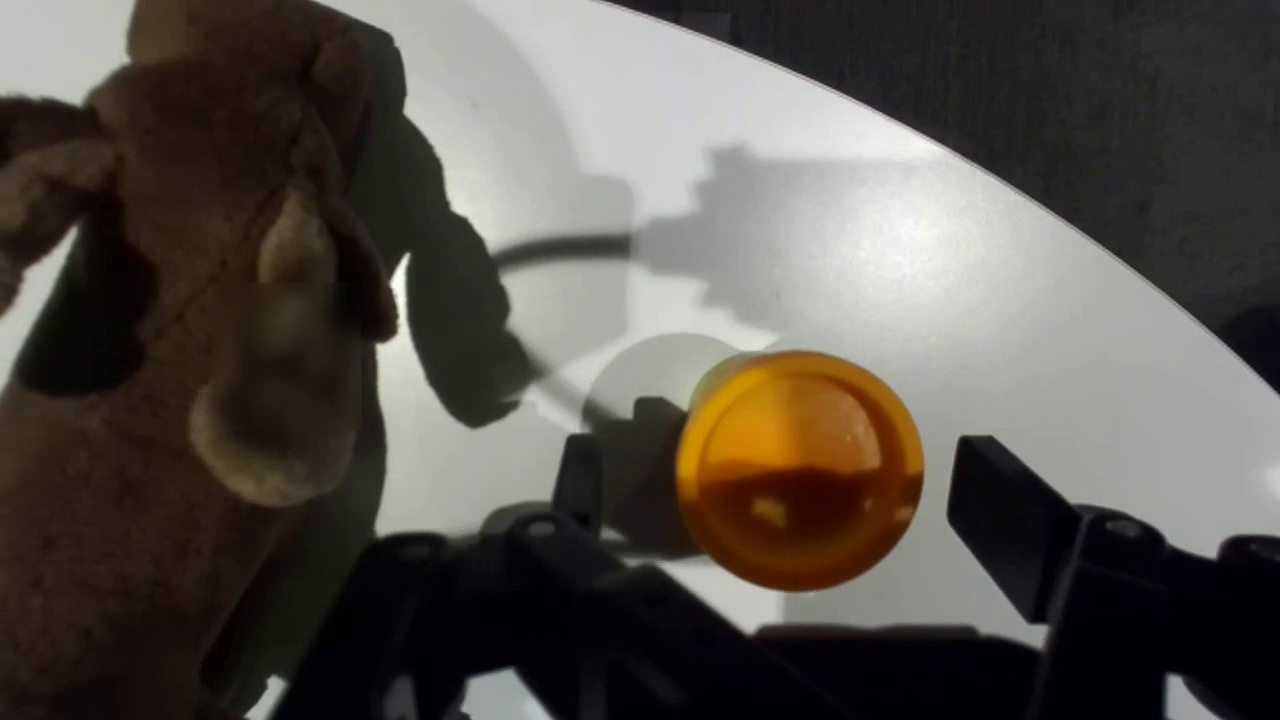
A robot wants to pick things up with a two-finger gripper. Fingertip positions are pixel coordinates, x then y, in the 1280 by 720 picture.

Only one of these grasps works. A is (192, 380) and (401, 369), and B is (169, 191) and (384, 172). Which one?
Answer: A

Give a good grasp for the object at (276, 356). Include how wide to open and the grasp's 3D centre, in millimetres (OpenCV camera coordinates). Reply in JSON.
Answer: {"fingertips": [[185, 367], [397, 348]], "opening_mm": 39, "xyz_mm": [-66, -1, 138]}

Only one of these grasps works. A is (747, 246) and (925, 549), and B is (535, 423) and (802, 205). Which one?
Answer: A

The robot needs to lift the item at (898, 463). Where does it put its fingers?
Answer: [[653, 530], [895, 348]]

